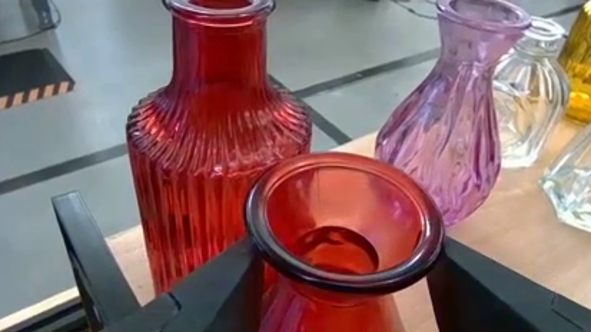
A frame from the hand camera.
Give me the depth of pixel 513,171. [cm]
27.9 cm
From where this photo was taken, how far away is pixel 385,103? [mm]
2266 mm
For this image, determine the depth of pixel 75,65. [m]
2.288 m
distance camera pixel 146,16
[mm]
2789 mm
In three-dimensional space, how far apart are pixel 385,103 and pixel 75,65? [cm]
152.3 cm
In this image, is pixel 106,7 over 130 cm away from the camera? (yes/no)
Yes
